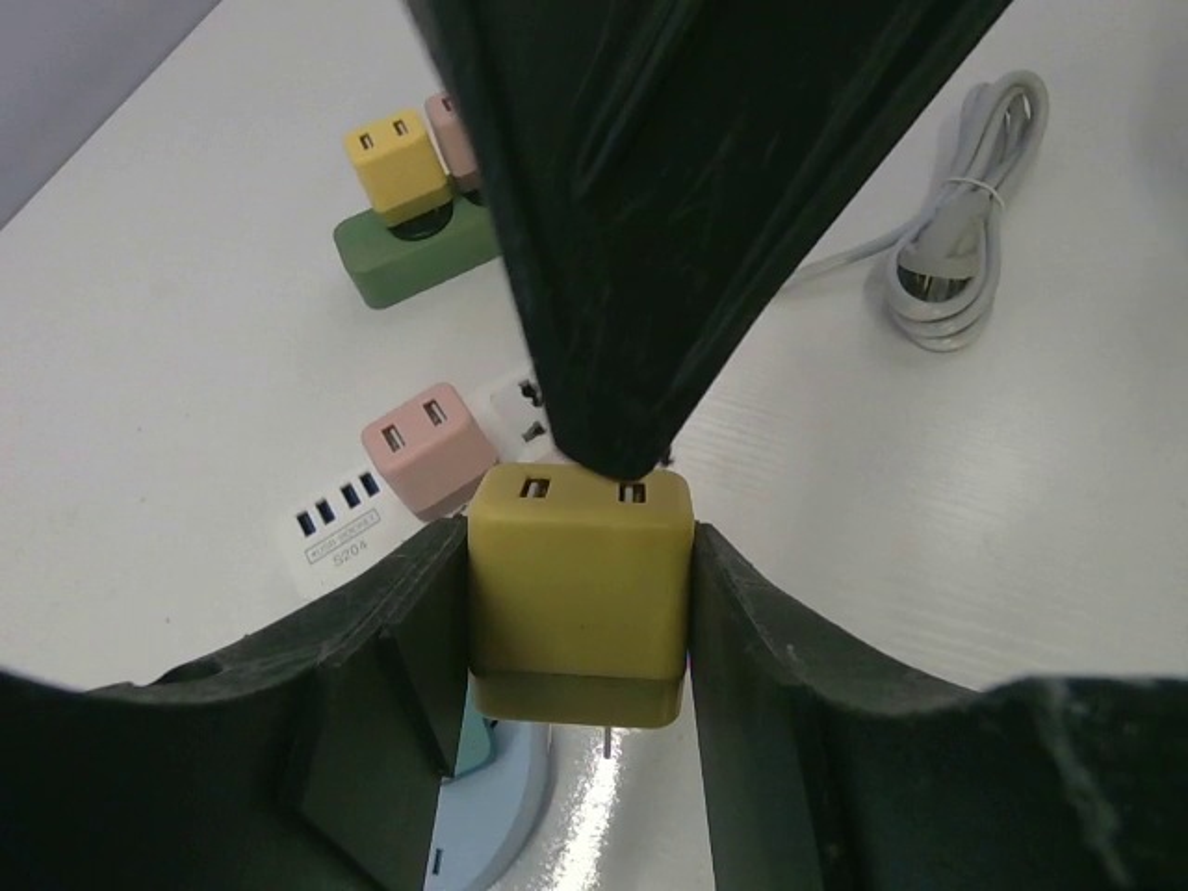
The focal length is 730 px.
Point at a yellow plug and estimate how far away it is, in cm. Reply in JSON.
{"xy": [394, 156], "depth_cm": 34.8}
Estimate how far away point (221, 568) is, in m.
0.335
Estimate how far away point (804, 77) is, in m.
0.074
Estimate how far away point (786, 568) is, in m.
0.300
